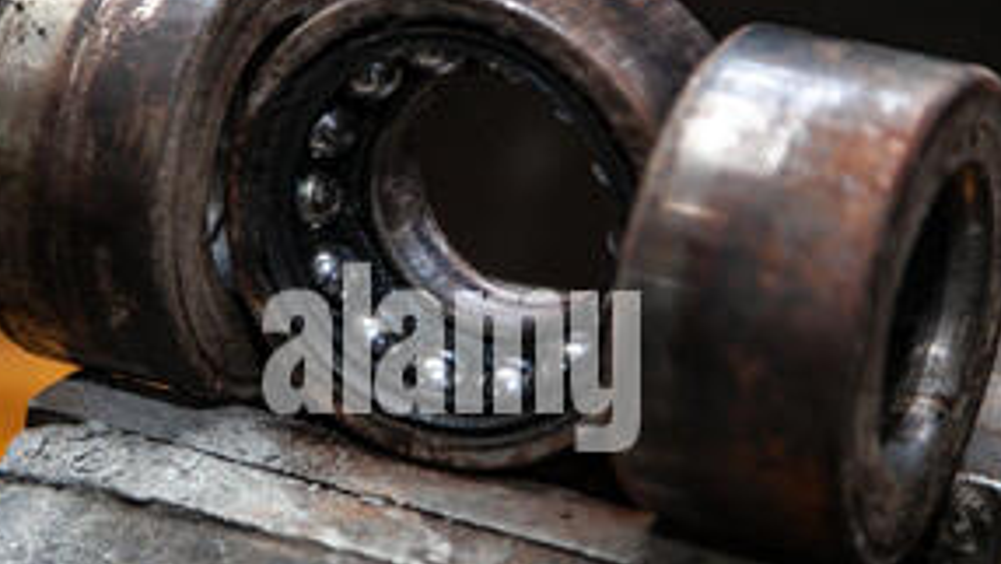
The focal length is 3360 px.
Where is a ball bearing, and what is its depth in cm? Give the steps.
Location: (820, 292)
Endpoints: (771, 551), (862, 47)
Size in pixels = √((862 − 771)² + (551 − 47)²) = 512 px
Real size ≈ 6.0 cm
Distance = focal length × real size / size in pixels = 3360 × 6.0 / 512 = 39.4 cm
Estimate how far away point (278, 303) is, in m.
0.445
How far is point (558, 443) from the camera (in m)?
0.429
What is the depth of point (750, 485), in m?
0.402
